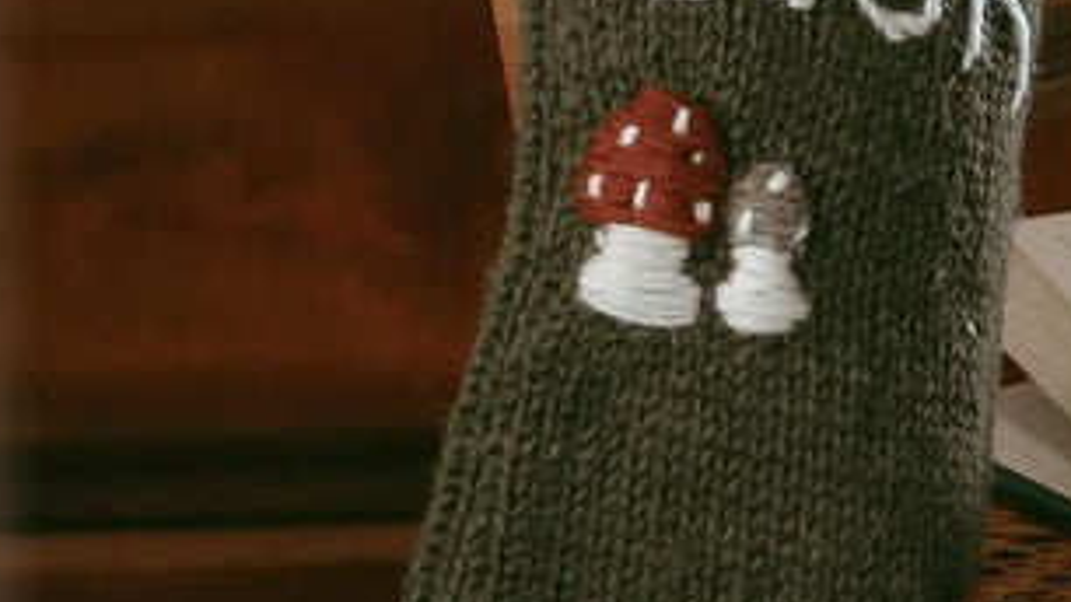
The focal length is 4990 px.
The red embroidered mushroom at column 649, row 208 lies at roughly one hundred fourteen centimetres from the camera.
The spot at pixel column 117, row 477 lies at a distance from the red embroidered mushroom at column 649, row 208 of about forty-eight centimetres.
Straight-line distance, the spot at pixel column 754, row 397 to the spot at pixel column 166, row 71: forty-five centimetres.
Looking through the camera, the spot at pixel column 754, row 397 is about one hundred fifteen centimetres away.
The picture puts the spot at pixel column 166, row 71 at a depth of one hundred fifty-three centimetres.
